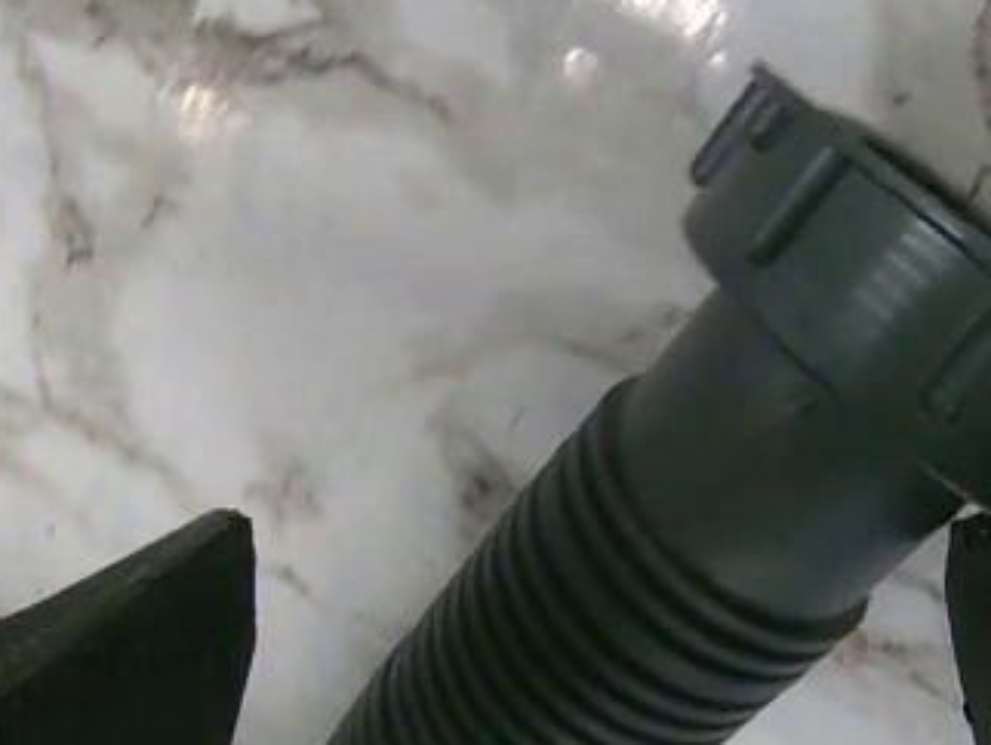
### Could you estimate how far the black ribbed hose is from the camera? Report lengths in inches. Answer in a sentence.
The black ribbed hose sits 5.0 in from the camera.

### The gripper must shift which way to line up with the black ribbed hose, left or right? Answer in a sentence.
With respect to the fingers, the black ribbed hose is located on the right.

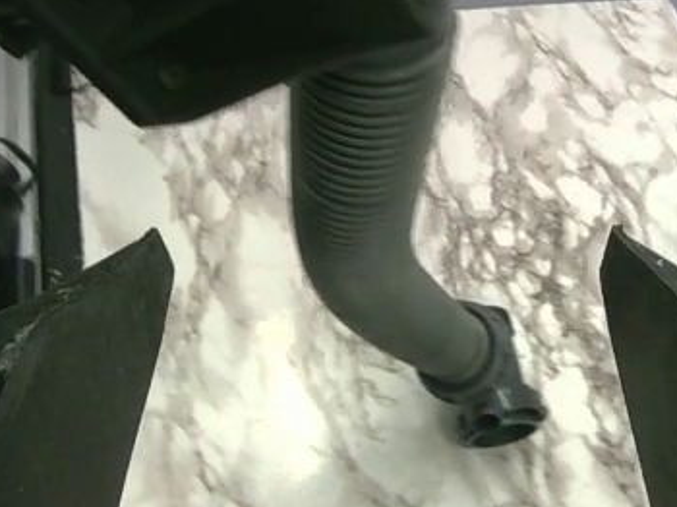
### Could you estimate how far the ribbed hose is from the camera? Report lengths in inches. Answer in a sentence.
The ribbed hose sits 8.2 in from the camera.

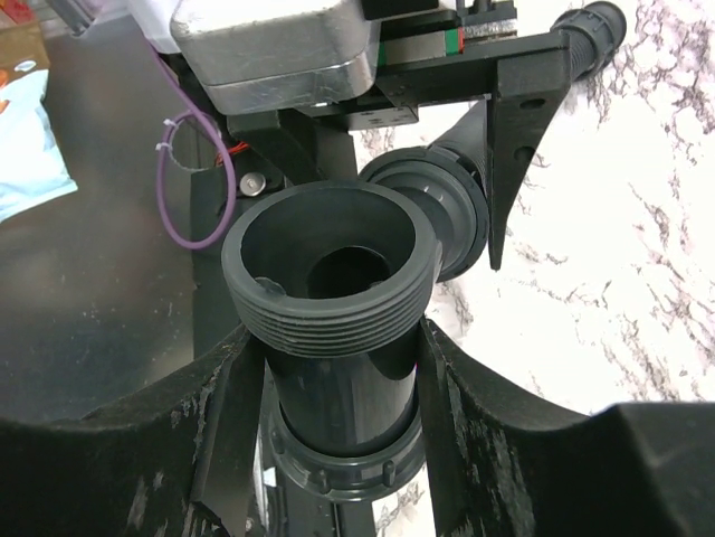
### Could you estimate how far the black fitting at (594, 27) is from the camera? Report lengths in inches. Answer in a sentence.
The black fitting at (594, 27) sits 16.8 in from the camera.

